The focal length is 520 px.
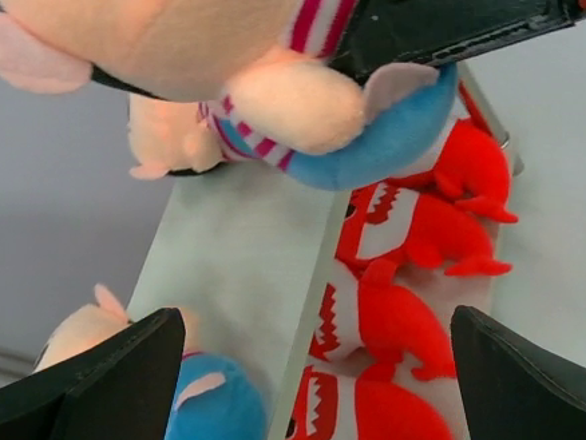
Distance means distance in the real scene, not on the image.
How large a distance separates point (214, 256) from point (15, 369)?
1.384ft

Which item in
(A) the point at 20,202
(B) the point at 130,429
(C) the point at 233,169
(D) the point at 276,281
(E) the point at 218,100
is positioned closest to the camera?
(B) the point at 130,429

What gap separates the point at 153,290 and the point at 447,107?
32.9 centimetres

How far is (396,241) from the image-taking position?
577 millimetres

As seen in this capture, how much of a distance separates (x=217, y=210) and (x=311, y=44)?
0.269m

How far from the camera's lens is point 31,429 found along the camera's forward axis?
0.072 meters

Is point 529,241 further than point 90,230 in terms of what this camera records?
No

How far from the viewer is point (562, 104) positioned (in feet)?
2.224

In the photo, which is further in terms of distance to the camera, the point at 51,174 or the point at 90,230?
the point at 90,230

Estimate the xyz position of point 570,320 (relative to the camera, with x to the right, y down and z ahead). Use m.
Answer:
(0.302, 0.109, 0.548)

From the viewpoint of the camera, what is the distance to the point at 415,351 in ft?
1.762

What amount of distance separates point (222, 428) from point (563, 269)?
0.463 meters

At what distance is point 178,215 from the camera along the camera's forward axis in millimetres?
469

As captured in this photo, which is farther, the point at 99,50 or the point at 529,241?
the point at 529,241

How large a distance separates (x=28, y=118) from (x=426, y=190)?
453 millimetres

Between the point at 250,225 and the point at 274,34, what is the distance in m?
0.234

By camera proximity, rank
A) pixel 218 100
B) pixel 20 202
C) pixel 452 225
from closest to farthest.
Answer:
pixel 218 100, pixel 452 225, pixel 20 202

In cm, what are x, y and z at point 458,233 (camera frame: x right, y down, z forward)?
(18.0, 1.5, 56.2)

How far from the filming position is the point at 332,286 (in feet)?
1.873

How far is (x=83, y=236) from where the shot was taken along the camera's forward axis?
2.178ft

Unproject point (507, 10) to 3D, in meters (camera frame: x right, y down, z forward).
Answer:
(0.060, -0.058, 0.147)

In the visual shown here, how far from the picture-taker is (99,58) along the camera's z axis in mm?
167

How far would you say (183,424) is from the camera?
0.892ft
